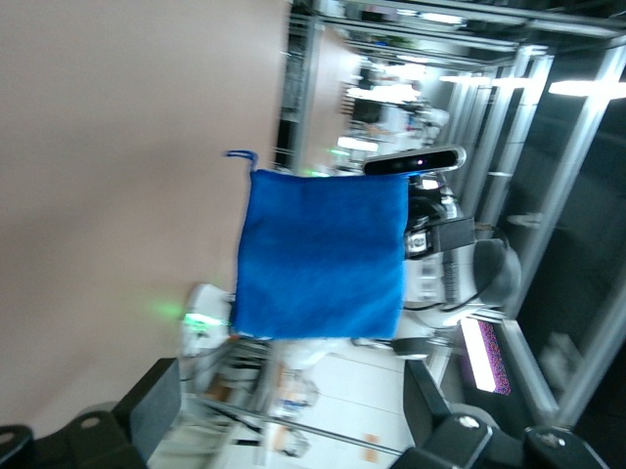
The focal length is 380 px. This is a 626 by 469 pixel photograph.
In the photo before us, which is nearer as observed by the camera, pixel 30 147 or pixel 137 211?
pixel 30 147

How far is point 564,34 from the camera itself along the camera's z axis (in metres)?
1.296

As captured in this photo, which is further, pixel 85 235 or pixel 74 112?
pixel 85 235

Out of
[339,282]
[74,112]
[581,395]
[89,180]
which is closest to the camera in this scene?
[339,282]

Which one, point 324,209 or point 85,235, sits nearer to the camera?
point 324,209

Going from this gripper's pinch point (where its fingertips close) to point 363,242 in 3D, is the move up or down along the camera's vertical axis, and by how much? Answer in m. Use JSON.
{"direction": "up", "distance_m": 0.059}

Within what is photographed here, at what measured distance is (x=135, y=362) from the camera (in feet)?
2.840

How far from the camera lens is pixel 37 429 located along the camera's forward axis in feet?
2.009

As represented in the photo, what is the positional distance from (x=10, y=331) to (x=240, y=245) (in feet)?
1.470

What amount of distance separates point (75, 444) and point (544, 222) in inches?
68.76

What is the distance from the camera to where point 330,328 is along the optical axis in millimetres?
308

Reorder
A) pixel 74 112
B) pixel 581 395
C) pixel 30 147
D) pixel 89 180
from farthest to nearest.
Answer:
pixel 581 395 > pixel 89 180 > pixel 74 112 > pixel 30 147

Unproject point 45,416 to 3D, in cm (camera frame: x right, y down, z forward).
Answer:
(-44.9, 29.6, 62.4)

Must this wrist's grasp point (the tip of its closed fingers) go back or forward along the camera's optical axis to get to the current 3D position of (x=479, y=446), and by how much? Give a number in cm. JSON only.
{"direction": "back", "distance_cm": 6.8}

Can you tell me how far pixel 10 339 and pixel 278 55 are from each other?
48.98 inches

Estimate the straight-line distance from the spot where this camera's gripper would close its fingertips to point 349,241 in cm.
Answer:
16.0

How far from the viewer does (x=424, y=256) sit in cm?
45.9

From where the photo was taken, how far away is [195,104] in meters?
0.894

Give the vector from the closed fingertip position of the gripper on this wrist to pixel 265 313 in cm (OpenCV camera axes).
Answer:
(-2.9, -0.3, 13.5)

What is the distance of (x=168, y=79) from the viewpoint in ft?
2.522

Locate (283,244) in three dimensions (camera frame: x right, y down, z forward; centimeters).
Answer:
(-2.6, 0.5, 30.3)

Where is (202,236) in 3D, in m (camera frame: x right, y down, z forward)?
(-0.325, -0.005, 1.089)

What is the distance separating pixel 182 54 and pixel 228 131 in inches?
12.79

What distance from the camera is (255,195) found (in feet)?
1.035

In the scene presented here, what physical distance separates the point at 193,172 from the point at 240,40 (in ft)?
1.366

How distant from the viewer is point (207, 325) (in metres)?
1.112

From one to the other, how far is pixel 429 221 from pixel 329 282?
20.8cm
